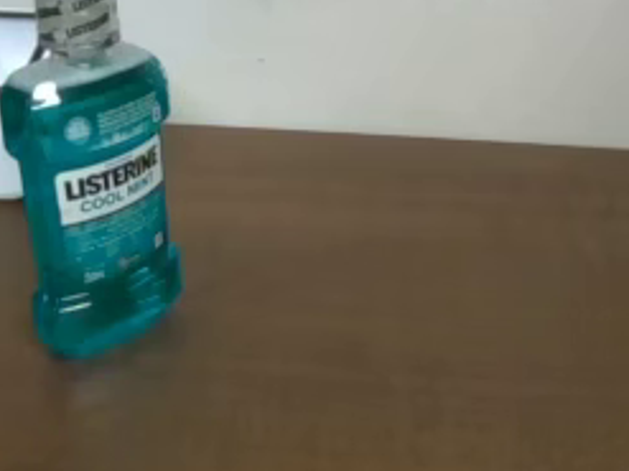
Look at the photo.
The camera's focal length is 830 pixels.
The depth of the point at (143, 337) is 402 millimeters.
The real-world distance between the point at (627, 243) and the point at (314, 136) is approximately 240 millimeters.
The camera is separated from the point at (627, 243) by 497 millimeters.
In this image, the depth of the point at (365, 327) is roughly 414 millimeters.
